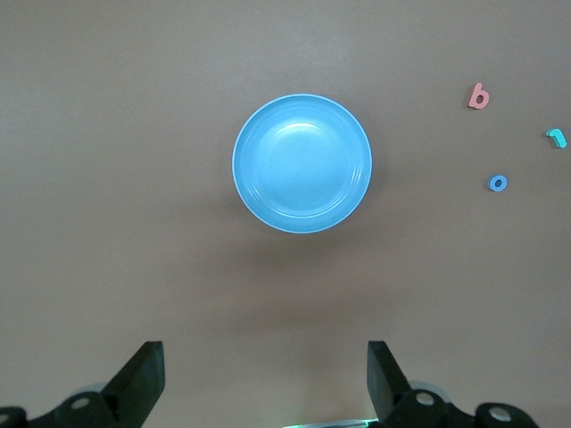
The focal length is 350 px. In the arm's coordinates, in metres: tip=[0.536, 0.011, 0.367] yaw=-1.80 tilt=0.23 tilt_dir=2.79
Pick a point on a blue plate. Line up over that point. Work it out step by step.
Blue plate: at (302, 164)
Where the gripper would land: (287, 183)
Offset right in the image: about 0.022 m
Offset up in the image: about 0.028 m
Image right, in the arm's axes = (cos(yaw), sin(yaw)) = (cos(-1.80), sin(-1.80)) = (-0.227, -0.974)
Image up, in the arm's axes = (-sin(yaw), cos(yaw)) = (0.974, -0.227)
Move = offset right * image right + offset up * image up = 0.022 * (-0.227, -0.974) + 0.028 * (0.974, -0.227) = (0.022, -0.028) m
Goal = tip + move = (0.536, 0.011) + (0.022, -0.028) = (0.558, -0.017) m
Distance to move = sqrt(0.022^2 + (-0.028)^2) = 0.036 m
Already lined up (within 0.02 m)? 0.036 >= 0.02, so no
